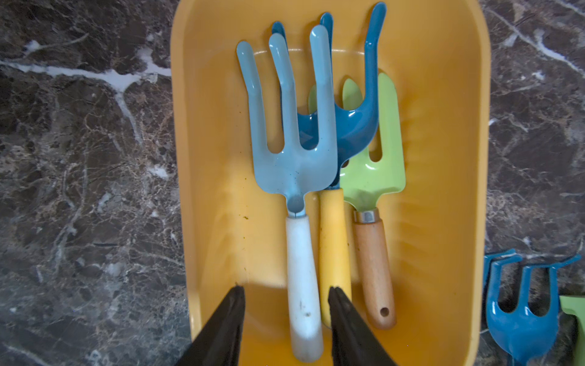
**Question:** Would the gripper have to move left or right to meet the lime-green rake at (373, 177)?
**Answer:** The lime-green rake at (373, 177)? right.

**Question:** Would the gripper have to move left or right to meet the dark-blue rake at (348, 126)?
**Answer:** The dark-blue rake at (348, 126)? right.

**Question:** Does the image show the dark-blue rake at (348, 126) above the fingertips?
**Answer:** Yes.

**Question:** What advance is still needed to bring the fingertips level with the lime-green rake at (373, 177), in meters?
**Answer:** Estimated 0.084 m.

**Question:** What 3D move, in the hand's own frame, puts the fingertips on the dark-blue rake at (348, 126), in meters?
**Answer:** Go 0.044 m right, 0.055 m up and 0.086 m forward.

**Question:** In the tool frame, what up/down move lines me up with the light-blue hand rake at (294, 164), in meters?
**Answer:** Shift 0.031 m up.

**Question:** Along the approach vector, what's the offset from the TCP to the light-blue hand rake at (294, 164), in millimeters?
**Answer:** 76 mm or so.

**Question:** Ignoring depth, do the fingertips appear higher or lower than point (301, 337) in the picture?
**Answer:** In the picture, the fingertips appear higher than point (301, 337).

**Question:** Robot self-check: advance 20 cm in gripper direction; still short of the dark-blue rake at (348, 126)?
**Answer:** No.

